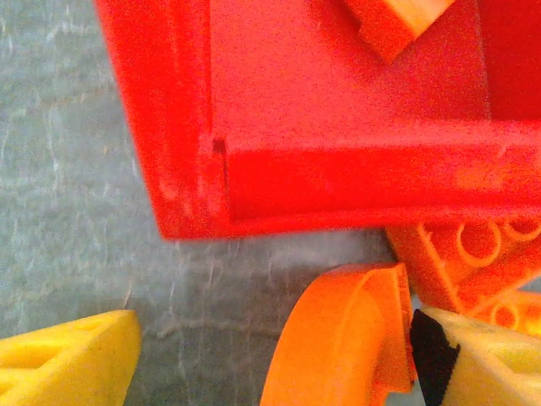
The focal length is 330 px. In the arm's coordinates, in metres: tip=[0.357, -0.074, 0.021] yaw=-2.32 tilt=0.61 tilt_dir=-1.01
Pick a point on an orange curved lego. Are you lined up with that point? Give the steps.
Orange curved lego: at (347, 338)
Spot straight below the gripper: (270, 326)
Offset right in the picture: about 0.013 m
Offset up in the picture: about 0.002 m
Picture right, in the arm's axes = (cos(yaw), sin(yaw)) = (cos(-2.32), sin(-2.32)) = (-0.681, -0.732)
Picture up, in the arm's axes = (-sin(yaw), cos(yaw)) = (0.732, -0.681)
Move = offset right * picture right + offset up * picture up = 0.013 * (-0.681, -0.732) + 0.002 * (0.732, -0.681) = (-0.007, -0.011) m
Goal = tip + move = (0.357, -0.074) + (-0.007, -0.011) = (0.350, -0.085) m
Length of the move = sqrt((-0.007)^2 + (-0.011)^2) = 0.013 m
Lined up (within 0.02 m)? 0.013 < 0.02, so yes
